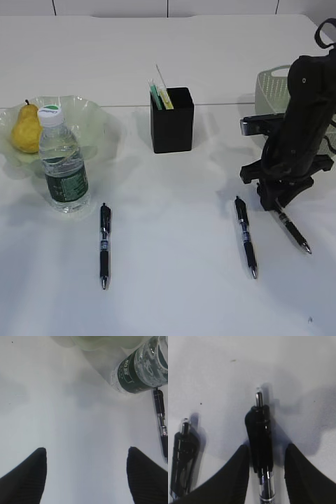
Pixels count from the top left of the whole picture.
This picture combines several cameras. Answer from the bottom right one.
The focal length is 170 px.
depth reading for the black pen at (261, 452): 109 millimeters
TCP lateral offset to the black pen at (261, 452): Left by 3 millimeters
